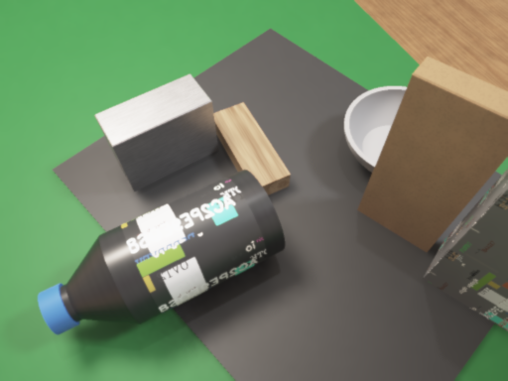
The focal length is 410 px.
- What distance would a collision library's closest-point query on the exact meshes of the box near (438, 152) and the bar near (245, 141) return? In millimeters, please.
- 61 mm.
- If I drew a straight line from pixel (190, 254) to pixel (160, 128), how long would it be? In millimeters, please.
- 109 mm.
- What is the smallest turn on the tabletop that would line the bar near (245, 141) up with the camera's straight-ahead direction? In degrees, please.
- 25°.
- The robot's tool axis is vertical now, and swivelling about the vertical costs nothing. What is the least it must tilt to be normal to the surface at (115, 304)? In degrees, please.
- 58°.
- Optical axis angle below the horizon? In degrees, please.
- 58°.
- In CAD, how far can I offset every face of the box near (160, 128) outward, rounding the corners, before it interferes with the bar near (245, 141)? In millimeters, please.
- 6 mm.
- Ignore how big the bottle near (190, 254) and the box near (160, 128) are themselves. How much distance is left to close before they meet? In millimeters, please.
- 52 mm.
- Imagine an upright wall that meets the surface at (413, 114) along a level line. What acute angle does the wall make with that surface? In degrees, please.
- 0°.
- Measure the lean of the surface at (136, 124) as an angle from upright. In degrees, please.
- 90°.
